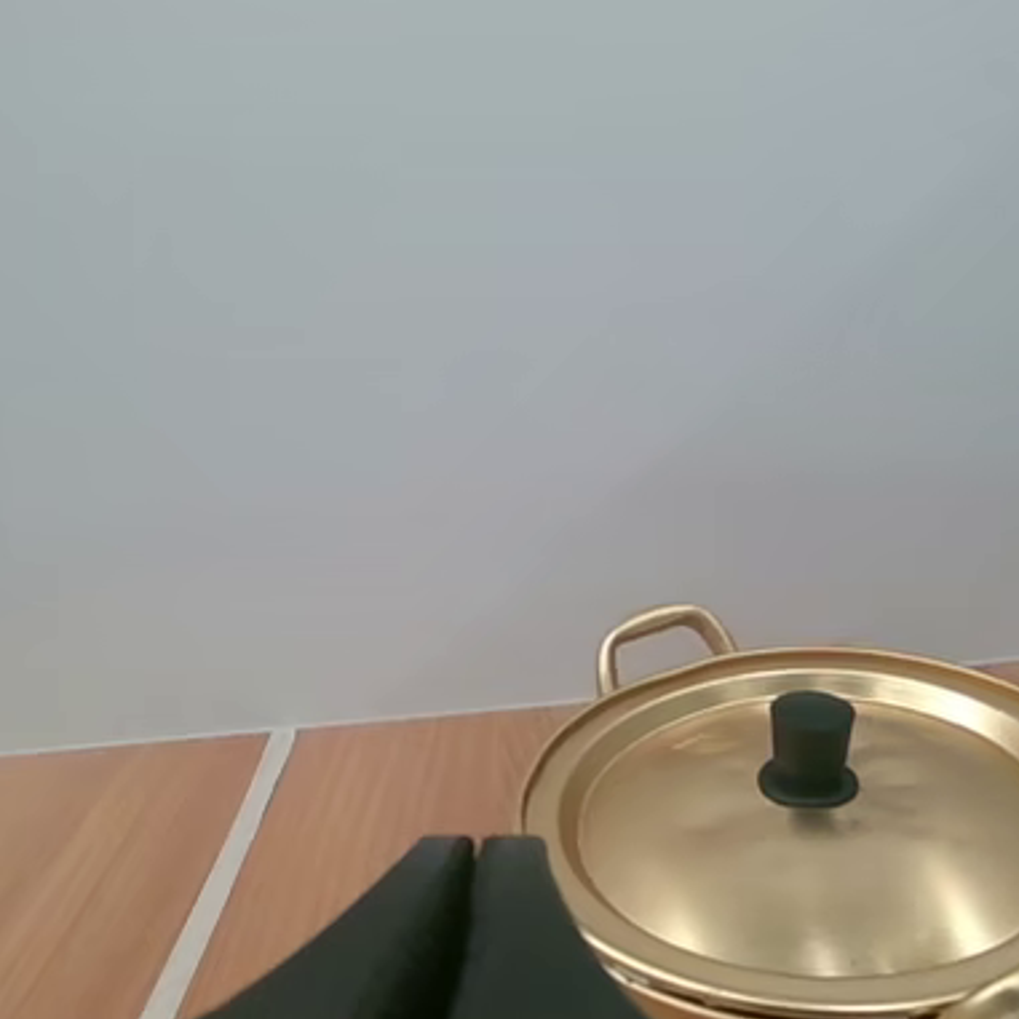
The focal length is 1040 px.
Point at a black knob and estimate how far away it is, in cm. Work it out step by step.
Location: (806, 774)
Endpoints: (809, 691), (809, 806)
Span in the image = 806 − 691 = 115 px
Real span ≈ 3.1 cm
Depth = focal length × real span / span in the image = 1040 × 3.1 / 115 = 28.0 cm
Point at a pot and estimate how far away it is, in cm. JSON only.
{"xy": [854, 865], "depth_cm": 26.2}
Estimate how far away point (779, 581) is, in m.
0.488
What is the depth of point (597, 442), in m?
0.457
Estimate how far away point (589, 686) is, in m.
0.509
